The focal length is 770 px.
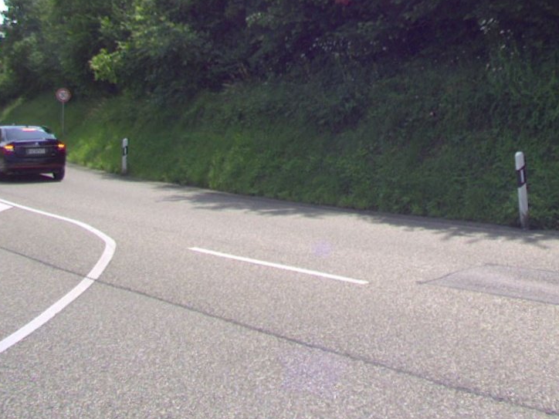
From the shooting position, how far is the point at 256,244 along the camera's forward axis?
11.0 metres

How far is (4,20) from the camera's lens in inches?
2549

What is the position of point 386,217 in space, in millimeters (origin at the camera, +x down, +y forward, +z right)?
(126, 13700, 1915)

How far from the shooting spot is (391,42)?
16215mm

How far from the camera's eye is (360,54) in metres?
17.8

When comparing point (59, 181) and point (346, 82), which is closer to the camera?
point (346, 82)

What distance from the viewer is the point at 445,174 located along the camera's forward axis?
13.5 m

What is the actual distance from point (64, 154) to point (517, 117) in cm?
1124

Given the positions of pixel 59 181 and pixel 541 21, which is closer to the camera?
pixel 541 21

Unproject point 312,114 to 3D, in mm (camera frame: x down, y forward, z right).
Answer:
(-2097, 17364, 765)

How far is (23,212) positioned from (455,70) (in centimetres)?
905

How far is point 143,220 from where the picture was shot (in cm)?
1400

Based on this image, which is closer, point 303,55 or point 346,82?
point 346,82

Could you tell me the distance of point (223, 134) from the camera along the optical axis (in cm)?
2108

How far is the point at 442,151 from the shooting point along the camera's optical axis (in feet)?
46.8

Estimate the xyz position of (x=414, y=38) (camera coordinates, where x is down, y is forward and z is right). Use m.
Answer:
(-3.81, 17.35, 3.12)

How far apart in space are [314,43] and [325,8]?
7.41 feet

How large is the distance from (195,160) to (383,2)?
7086 millimetres

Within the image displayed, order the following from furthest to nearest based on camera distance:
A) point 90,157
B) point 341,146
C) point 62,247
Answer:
point 90,157 > point 341,146 > point 62,247

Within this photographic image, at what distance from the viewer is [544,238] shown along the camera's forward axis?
10.9 m

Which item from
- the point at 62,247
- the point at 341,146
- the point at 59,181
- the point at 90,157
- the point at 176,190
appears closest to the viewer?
the point at 62,247

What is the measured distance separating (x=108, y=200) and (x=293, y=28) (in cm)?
574

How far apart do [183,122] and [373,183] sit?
10.3 m
